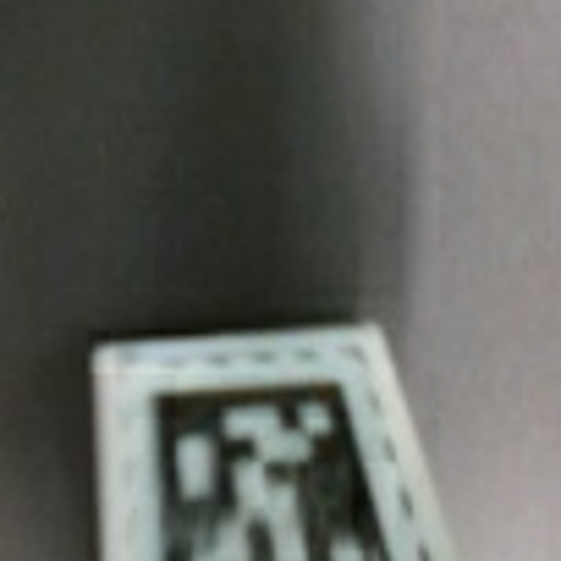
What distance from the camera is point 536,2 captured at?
0.095m

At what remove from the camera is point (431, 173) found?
0.097m

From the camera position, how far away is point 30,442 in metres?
0.097

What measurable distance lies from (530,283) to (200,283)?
0.122 ft

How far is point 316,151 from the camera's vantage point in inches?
3.71

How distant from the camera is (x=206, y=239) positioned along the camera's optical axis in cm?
9.5

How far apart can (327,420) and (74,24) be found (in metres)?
0.034

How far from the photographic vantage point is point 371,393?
84mm

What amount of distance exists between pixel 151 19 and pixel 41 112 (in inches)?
0.51

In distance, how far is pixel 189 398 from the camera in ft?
0.267

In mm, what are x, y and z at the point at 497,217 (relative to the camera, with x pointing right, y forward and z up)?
(24, 100, 4)

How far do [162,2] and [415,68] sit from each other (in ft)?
0.089

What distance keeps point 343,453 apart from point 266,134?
23mm

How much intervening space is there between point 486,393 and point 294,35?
1.33 inches

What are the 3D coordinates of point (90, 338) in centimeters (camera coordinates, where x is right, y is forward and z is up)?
(-2.1, 9.5, -0.4)

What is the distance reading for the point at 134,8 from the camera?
0.088m

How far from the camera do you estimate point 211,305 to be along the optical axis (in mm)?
96

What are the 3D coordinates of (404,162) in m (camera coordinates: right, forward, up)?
(0.013, 0.096, 0.007)
